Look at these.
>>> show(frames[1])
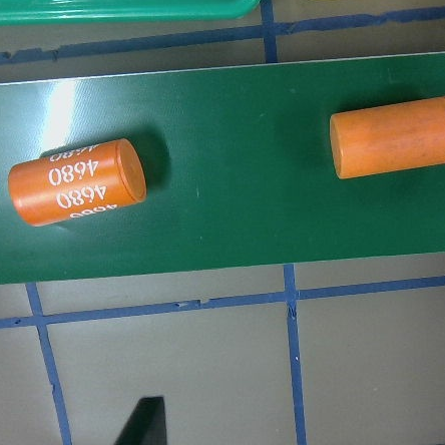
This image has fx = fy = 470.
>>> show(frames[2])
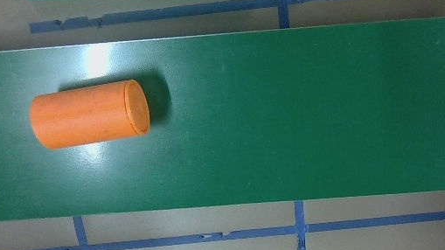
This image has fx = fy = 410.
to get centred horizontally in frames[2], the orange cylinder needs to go right.
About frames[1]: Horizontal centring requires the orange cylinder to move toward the right.
